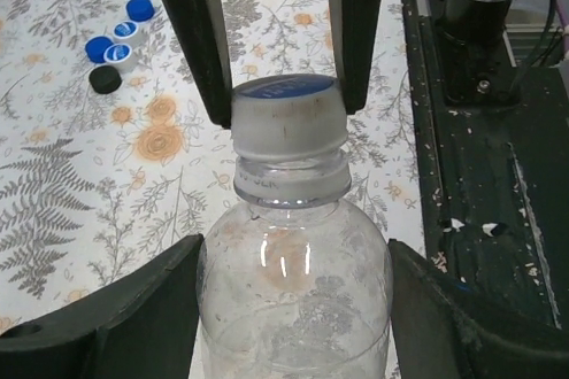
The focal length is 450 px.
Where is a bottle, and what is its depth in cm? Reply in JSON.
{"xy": [294, 283], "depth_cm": 11.6}
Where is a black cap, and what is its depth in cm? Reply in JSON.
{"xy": [106, 80], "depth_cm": 44.9}
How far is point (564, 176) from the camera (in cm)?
37.9
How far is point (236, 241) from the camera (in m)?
0.121
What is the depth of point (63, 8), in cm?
53.2
